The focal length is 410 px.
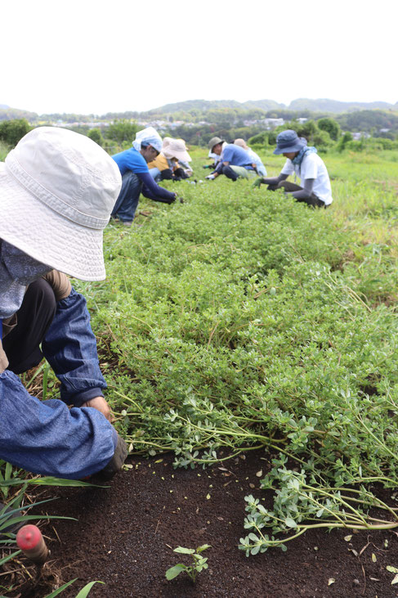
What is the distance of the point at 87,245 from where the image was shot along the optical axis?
1.17m

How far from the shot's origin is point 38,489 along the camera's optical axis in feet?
5.28

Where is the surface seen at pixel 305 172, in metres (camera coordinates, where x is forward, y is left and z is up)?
(5.07, -1.32, 1.58)

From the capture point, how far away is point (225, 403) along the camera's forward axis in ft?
5.88

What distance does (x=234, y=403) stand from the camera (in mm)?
1821

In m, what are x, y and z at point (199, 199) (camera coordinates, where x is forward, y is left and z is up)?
(4.48, -0.01, 1.10)

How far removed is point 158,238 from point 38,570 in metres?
2.78

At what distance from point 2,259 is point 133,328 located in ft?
3.38

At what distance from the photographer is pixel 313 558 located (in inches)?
51.9

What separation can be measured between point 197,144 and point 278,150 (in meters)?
20.0

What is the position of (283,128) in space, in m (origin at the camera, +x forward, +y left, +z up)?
(24.23, -5.00, 10.15)

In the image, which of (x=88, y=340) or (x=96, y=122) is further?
(x=96, y=122)

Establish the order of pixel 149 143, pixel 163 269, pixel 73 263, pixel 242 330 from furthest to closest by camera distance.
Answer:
1. pixel 149 143
2. pixel 163 269
3. pixel 242 330
4. pixel 73 263

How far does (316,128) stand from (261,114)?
2975 cm

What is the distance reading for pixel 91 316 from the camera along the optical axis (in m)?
2.64

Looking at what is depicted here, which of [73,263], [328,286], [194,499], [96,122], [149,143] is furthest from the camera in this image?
[96,122]

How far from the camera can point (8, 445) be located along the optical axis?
1166 mm

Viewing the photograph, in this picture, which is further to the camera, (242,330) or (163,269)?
(163,269)

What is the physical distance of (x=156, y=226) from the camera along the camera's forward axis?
12.9 feet

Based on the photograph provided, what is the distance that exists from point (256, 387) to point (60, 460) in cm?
72

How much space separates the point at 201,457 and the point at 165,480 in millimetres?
185

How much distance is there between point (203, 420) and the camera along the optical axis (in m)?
1.75
